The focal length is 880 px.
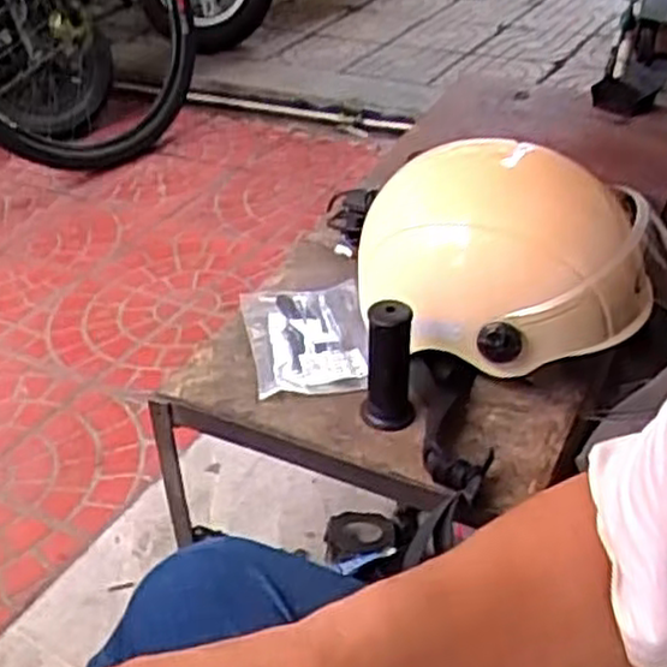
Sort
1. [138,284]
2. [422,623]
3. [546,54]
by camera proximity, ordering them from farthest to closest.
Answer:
[546,54] → [138,284] → [422,623]

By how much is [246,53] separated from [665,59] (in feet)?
3.82

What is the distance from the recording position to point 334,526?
3.685ft

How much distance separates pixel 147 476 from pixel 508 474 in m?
0.64

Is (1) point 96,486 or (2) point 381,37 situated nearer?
(1) point 96,486

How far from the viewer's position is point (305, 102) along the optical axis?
2295mm

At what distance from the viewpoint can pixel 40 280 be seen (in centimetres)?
169.2

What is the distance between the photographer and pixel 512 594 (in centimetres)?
41.4

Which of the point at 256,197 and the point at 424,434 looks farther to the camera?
the point at 256,197

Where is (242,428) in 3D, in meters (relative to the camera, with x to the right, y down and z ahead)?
(-0.080, 0.083, 0.767)

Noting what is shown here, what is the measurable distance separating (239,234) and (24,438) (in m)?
0.65

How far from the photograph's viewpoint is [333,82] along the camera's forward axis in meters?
2.39

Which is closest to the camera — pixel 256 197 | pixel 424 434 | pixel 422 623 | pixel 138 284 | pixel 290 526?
pixel 422 623

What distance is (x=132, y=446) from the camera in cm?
124.8

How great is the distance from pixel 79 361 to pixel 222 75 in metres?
1.24

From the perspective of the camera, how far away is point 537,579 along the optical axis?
0.43m

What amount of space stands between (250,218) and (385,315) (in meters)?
1.19

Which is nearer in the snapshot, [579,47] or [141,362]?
[141,362]

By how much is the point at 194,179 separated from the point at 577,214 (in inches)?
52.40

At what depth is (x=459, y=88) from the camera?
1.35 meters

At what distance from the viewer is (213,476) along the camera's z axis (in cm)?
121.3

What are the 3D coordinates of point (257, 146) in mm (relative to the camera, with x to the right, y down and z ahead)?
(-183, -453, 2124)

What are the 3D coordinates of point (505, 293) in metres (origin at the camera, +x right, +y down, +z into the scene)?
(0.143, -0.033, 0.740)
